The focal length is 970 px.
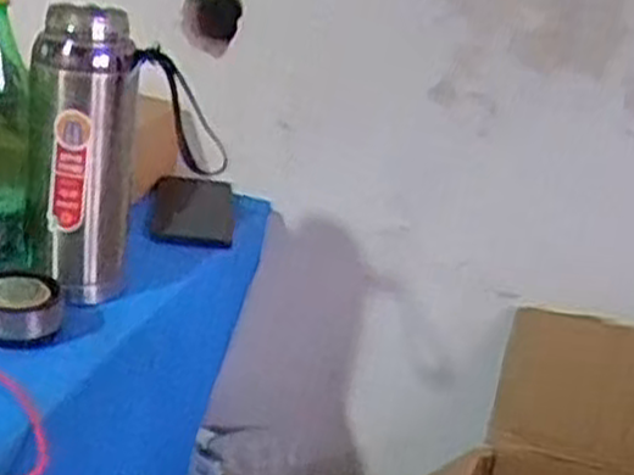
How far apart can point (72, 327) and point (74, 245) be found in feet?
0.233

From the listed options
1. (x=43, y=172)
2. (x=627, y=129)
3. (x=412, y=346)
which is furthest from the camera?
(x=412, y=346)

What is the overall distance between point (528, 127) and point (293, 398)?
38.8 centimetres

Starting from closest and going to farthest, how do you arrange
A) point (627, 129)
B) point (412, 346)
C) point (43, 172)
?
point (43, 172) → point (627, 129) → point (412, 346)

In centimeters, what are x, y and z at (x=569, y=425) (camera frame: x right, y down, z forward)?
(25.0, 18.7, 97.3)

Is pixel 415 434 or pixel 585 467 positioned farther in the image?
pixel 415 434

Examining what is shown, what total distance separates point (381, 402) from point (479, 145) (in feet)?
0.995

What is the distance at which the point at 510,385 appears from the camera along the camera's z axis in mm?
980

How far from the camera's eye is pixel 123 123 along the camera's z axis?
71.7 centimetres

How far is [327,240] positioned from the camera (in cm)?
100.5

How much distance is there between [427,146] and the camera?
3.550 feet

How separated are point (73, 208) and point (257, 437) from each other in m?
0.468

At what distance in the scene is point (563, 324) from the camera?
0.961 metres

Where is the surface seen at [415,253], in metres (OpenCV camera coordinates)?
(0.100, 0.018, 1.010)

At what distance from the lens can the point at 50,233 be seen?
0.727 metres

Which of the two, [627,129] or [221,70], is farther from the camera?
[221,70]

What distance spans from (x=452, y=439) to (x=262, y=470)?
0.218m

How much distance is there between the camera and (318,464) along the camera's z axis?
44.10 inches

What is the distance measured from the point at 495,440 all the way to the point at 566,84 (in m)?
0.354

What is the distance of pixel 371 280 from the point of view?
1.032 metres

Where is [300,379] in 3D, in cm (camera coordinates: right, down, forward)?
(-1.9, 16.1, 109.6)

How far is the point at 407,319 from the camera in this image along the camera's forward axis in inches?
41.16
